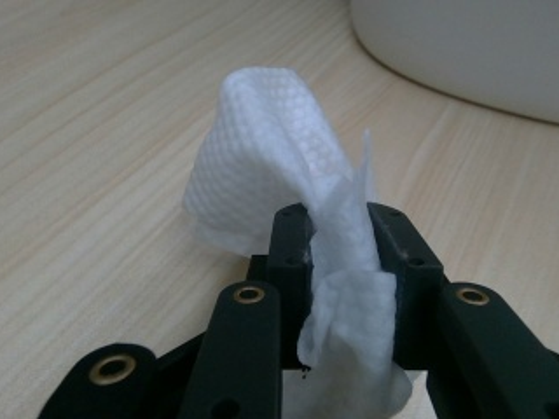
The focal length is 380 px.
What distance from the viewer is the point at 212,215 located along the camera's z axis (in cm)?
10.8

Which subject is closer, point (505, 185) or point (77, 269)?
point (77, 269)

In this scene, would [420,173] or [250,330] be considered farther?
[420,173]

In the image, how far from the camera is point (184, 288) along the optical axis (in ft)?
0.422

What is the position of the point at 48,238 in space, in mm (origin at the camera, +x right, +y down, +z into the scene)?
(-80, 10, 137)

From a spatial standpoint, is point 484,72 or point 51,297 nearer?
point 51,297

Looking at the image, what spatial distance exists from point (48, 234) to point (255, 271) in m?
0.092

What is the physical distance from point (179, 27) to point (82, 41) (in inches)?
1.86

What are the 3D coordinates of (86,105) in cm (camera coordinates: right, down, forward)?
(-8.4, -4.5, 17.1)

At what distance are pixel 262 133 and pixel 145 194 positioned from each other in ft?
0.233

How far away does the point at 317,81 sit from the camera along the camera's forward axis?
185mm

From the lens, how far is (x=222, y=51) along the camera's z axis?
19.4 cm

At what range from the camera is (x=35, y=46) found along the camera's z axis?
191mm

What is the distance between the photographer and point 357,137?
167mm

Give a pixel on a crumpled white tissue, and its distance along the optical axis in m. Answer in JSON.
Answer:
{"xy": [283, 166], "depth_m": 0.096}

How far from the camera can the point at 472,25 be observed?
152 millimetres

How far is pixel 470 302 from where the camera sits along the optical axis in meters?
0.065

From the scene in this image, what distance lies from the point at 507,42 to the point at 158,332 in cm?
17.4
